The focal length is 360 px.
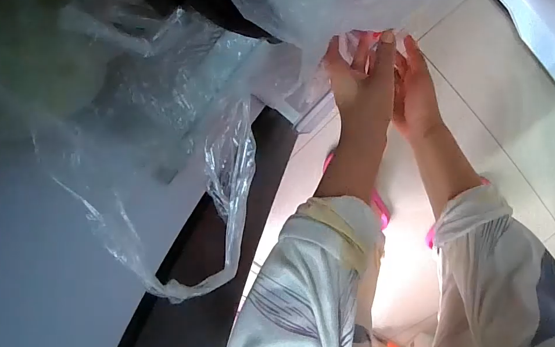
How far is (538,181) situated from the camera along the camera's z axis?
80.8 centimetres

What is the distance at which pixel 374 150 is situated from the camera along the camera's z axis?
0.32 meters

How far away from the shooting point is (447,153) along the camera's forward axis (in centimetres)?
36.9

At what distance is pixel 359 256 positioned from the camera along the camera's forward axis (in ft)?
0.99

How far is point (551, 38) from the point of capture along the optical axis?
0.53 metres

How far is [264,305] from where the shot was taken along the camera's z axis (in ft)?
0.89

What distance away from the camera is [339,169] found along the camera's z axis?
329mm

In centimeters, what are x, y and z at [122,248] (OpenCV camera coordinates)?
(-8.3, 3.9, 17.3)

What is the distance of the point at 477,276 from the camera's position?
313mm

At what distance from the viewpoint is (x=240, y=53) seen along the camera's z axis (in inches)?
9.32

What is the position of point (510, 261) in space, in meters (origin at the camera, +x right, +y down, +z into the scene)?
(0.228, 0.093, 0.294)
